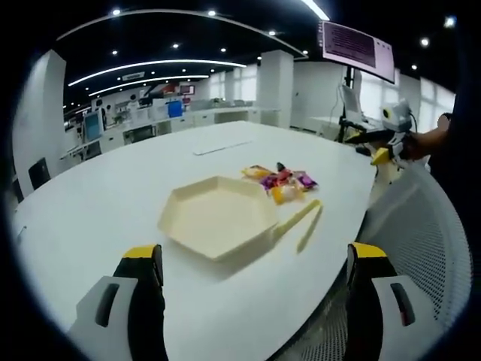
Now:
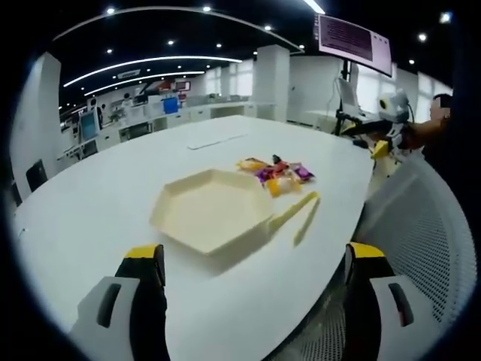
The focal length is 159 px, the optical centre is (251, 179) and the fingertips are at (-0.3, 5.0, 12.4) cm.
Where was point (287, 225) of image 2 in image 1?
[291, 232]
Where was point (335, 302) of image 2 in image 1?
[337, 304]
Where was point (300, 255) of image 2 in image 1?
[303, 262]
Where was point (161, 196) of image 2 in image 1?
[169, 201]
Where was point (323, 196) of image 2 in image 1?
[326, 204]
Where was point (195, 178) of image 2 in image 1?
[201, 184]
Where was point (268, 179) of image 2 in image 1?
[272, 187]
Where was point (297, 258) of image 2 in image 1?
[300, 265]
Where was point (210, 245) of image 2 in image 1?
[217, 251]
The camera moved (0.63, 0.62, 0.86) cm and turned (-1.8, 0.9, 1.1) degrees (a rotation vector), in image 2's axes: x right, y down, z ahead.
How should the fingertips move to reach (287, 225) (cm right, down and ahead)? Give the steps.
In image 1: (291, 232)
Lens distortion: small
Corrected for the turn = (291, 232) rotated by (1.8, -0.9, -1.1) degrees = (289, 226)
Disparity in x = 289 - 287 = 2 px, too small to triangulate
Depth ≈ 26.2 cm
Right of the camera ≈ 6.3 cm
Down from the camera ≈ 7.9 cm
From the fingertips = (right, down, depth) - fingertips = (6.3, 7.9, 26.2) - (-0.3, 5.0, 12.4) = (6.6, 2.9, 13.8) cm
Would the fingertips close on that exact spot? no
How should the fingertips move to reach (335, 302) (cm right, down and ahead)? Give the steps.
In image 1: (337, 304)
Lens distortion: too large to triangulate
Depth ≈ 13.8 cm
Right of the camera ≈ 11.0 cm
Down from the camera ≈ 16.2 cm
From the fingertips = (right, down, depth) - fingertips = (11.0, 16.2, 13.8) - (-0.3, 5.0, 12.4) = (11.3, 11.2, 1.4) cm
Would the fingertips close on that exact spot? no
